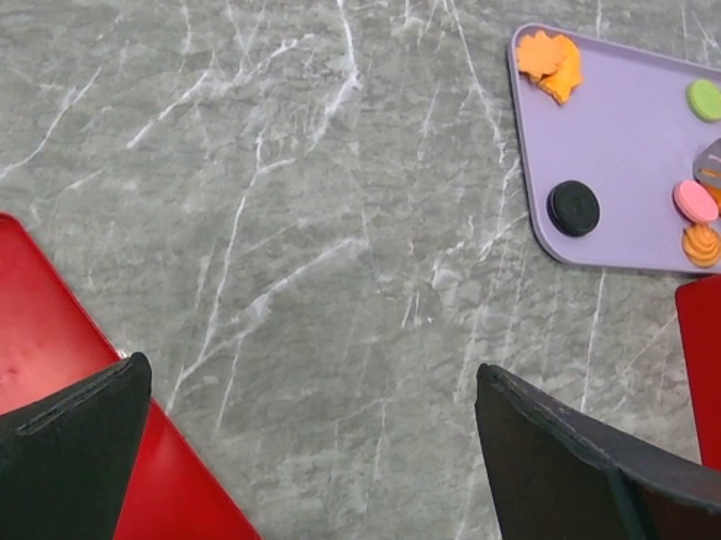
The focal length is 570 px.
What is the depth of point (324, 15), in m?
0.44
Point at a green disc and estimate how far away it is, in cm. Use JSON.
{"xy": [707, 101], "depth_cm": 55.8}
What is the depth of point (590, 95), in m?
0.51
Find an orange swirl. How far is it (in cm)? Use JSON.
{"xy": [704, 247], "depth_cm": 49.8}
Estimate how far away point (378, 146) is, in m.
0.42
